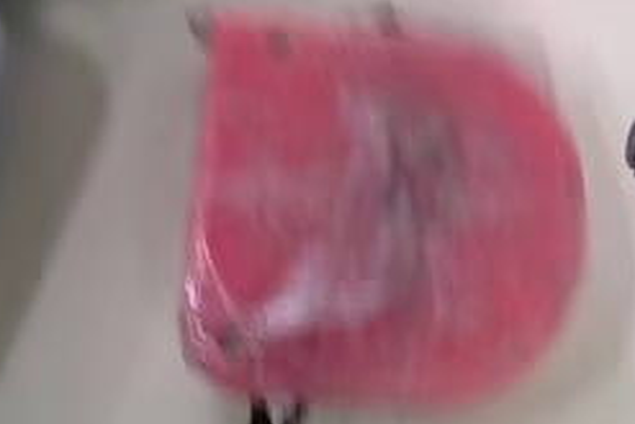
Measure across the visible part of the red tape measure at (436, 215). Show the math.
Physical span ≈ 5.8 cm
Endpoints: (191, 205), (584, 222)
Span in the image = √((584 - 191)² + (222 - 205)²) = 393 px
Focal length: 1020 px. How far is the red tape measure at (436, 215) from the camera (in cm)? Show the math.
Depth = focal length · physical span / span in the image = 1020 · 5.8 / 393 = 15.1 cm
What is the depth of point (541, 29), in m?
0.17
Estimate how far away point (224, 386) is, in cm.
14.3
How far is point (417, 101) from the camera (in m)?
0.15
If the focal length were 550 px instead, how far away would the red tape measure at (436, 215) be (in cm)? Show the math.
Depth = focal length · physical span / span in the image = 550 · 5.8 / 393 = 8.1 cm
